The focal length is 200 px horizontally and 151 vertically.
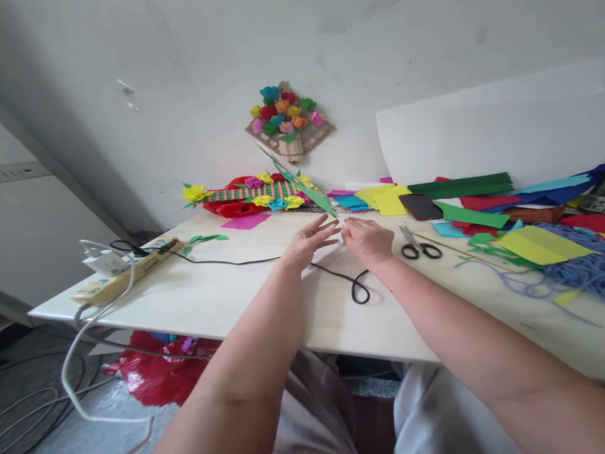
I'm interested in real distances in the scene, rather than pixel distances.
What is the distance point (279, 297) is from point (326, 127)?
2.300 feet

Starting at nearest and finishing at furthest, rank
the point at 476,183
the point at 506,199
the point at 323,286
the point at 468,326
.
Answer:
the point at 468,326, the point at 323,286, the point at 506,199, the point at 476,183

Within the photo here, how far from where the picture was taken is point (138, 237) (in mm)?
1382

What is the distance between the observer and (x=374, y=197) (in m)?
0.627

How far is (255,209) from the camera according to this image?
0.680 meters

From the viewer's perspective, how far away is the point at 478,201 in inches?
19.45

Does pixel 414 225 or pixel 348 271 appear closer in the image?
pixel 348 271

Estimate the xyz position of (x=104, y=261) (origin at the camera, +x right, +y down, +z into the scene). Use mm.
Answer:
(-363, 86, 413)

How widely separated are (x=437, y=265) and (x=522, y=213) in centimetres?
29.3

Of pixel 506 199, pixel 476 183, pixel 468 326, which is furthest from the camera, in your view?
pixel 476 183

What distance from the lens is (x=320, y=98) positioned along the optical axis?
0.639 metres

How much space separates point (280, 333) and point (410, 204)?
0.545 metres

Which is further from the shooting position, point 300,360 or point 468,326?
point 300,360

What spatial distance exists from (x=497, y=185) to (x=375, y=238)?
49.4 centimetres

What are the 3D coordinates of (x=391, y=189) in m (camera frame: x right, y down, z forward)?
(0.296, -0.165, 0.642)

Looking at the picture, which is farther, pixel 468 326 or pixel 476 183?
pixel 476 183

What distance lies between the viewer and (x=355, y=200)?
632 millimetres

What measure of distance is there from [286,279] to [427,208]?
479mm

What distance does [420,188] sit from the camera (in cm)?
60.7

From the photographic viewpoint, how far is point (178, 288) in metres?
0.406

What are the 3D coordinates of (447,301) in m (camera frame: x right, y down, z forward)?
(0.165, 0.112, 0.215)

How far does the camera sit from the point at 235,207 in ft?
2.231

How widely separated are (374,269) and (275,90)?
69.3cm
